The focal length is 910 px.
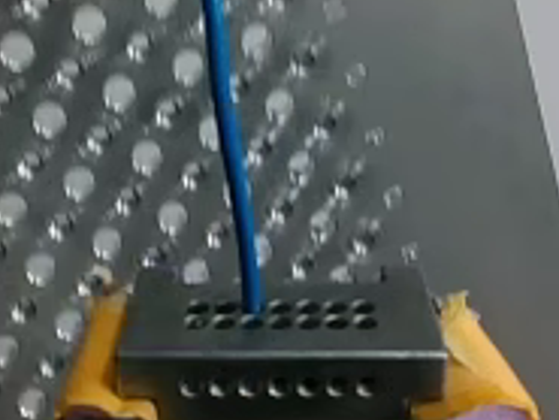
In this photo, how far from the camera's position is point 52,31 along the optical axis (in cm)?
23.5

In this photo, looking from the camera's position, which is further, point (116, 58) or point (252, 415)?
point (116, 58)

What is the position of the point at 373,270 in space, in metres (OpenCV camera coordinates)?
(0.029, 0.018, 0.279)

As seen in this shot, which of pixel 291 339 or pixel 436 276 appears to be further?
pixel 436 276

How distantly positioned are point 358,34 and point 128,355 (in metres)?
0.160

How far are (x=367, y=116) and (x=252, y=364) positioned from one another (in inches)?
6.24

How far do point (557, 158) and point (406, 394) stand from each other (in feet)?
0.652

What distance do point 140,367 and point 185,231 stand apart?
0.496 feet

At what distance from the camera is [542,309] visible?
0.969 feet

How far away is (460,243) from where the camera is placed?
281mm

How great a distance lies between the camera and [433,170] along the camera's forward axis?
270 mm

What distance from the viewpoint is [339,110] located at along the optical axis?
258 millimetres

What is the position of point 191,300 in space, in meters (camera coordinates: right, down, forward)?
(-0.012, 0.012, 0.123)

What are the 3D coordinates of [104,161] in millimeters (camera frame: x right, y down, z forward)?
(-48, -13, 250)

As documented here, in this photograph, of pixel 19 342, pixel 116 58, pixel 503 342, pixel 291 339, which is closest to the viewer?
pixel 291 339

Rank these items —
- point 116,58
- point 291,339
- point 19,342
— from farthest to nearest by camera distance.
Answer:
point 19,342
point 116,58
point 291,339

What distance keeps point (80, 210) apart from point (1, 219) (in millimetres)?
21

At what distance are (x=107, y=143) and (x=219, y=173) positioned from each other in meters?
0.032

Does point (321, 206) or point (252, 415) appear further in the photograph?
point (321, 206)

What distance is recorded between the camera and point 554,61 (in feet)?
0.916

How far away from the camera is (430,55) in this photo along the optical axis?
25.7 centimetres

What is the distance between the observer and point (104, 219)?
10.08 inches

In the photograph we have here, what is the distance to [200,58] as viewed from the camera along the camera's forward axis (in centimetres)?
24.5
